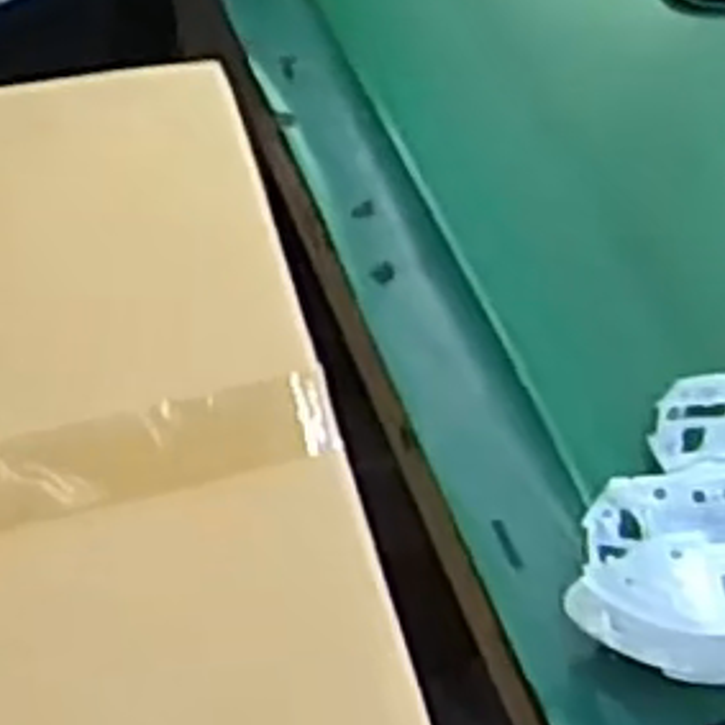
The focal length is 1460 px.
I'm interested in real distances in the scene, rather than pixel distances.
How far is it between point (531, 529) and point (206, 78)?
0.291 metres

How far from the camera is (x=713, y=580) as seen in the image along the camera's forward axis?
515 millimetres

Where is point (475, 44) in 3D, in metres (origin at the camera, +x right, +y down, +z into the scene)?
(0.067, -0.187, 0.861)

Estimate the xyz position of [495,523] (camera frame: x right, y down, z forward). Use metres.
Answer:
(0.055, 0.066, 0.600)

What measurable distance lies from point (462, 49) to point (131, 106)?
0.755ft

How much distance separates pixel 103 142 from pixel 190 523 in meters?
0.220

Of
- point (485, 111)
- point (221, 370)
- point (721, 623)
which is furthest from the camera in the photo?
point (485, 111)

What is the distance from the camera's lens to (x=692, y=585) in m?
0.511

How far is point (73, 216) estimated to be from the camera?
0.663 metres

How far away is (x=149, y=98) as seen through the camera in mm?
714

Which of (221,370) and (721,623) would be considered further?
(221,370)

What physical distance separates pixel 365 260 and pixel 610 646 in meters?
0.239

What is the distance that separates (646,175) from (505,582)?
0.279 m

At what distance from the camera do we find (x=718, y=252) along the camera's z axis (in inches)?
28.92

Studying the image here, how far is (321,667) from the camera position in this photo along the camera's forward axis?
0.514 metres

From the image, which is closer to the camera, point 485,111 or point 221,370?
point 221,370

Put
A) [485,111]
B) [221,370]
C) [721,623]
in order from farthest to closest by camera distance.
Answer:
[485,111] → [221,370] → [721,623]

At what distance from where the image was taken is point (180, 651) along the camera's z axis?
521 millimetres

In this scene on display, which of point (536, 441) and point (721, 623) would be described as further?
point (536, 441)

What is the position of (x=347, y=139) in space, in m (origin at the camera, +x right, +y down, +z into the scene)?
(-0.007, -0.114, 0.754)

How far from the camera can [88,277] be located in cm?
63.7

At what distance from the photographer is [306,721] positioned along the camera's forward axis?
500mm

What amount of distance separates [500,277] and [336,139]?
0.110m
